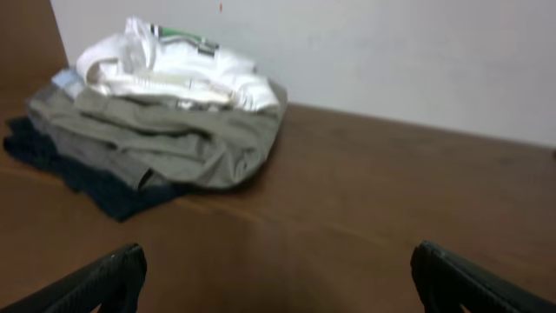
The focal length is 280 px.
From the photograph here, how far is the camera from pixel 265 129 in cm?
36.2

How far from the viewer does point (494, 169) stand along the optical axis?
490 mm

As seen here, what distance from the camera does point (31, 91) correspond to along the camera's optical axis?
1.696 feet

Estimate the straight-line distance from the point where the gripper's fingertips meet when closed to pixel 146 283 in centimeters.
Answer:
20.5

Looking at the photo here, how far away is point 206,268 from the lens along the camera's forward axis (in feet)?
0.873

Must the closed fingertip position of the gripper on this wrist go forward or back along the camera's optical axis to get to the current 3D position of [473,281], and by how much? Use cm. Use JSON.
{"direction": "back", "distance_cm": 2.6}

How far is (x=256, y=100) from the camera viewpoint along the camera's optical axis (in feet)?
1.183

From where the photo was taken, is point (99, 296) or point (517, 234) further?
point (517, 234)

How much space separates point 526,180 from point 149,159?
1.919 feet

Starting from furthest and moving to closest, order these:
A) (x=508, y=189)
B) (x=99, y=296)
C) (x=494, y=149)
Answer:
(x=494, y=149), (x=508, y=189), (x=99, y=296)

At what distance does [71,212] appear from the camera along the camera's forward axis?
0.299m

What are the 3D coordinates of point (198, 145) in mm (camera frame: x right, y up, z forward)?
(-89, 12, 309)

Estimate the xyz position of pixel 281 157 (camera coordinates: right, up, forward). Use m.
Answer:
(0.001, -0.001, 0.435)

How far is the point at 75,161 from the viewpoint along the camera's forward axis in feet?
1.084

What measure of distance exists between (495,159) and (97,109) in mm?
644

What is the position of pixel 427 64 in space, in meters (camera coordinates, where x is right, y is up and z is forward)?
(0.285, 0.178, 0.541)

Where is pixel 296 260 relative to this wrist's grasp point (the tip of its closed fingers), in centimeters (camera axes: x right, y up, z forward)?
(1.8, -7.1, 19.1)

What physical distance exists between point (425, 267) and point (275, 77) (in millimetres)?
537

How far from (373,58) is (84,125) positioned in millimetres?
488

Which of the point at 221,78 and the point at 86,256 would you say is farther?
the point at 221,78

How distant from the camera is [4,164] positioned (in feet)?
1.135

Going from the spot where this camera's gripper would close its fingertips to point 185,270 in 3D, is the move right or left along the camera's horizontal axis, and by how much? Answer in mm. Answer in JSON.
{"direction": "left", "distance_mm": 87}

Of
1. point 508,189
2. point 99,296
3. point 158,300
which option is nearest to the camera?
point 99,296

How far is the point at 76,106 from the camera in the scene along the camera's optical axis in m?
0.314

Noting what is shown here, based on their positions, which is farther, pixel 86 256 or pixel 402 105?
pixel 402 105

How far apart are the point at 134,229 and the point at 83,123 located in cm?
13.4

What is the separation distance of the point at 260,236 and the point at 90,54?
0.919ft
